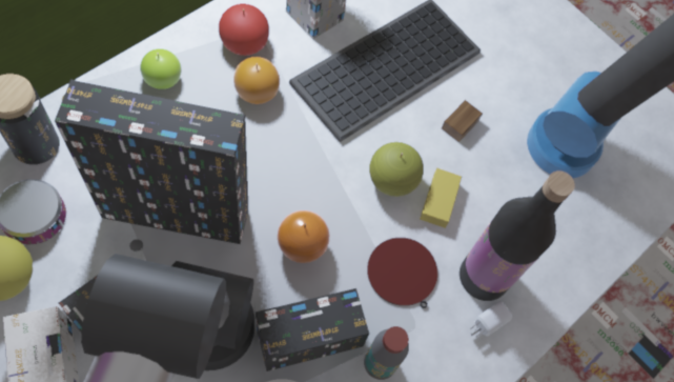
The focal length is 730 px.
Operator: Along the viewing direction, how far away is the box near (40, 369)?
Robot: 86 centimeters.
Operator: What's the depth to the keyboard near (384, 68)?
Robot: Its depth is about 117 centimeters.
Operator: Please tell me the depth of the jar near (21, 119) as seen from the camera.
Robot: Roughly 95 centimeters from the viewpoint.
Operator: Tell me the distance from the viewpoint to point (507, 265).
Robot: 90 centimeters from the camera.
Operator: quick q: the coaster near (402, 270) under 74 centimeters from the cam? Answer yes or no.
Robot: no
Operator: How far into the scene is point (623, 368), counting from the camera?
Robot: I'd estimate 172 centimeters.
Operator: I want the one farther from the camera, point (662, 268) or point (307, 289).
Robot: Probably point (662, 268).
